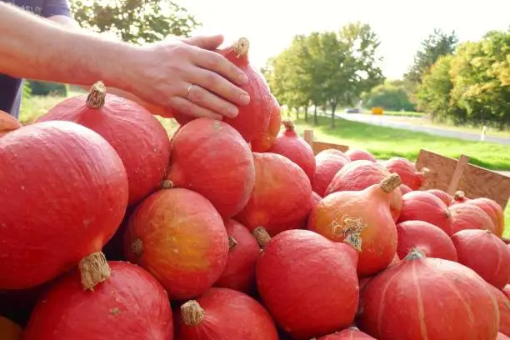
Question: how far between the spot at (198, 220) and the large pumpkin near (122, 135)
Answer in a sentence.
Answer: The real-world distance between the spot at (198, 220) and the large pumpkin near (122, 135) is approximately 15.9 cm.

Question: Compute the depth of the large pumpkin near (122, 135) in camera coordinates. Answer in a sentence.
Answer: The large pumpkin near (122, 135) lies at roughly 90.3 cm from the camera.

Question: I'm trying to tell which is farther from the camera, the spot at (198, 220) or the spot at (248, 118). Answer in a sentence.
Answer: Between the spot at (198, 220) and the spot at (248, 118), the more distant from the lens is the spot at (248, 118).

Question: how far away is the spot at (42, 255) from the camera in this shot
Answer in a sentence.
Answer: From the viewpoint of this photo, the spot at (42, 255) is 81.1 cm away.

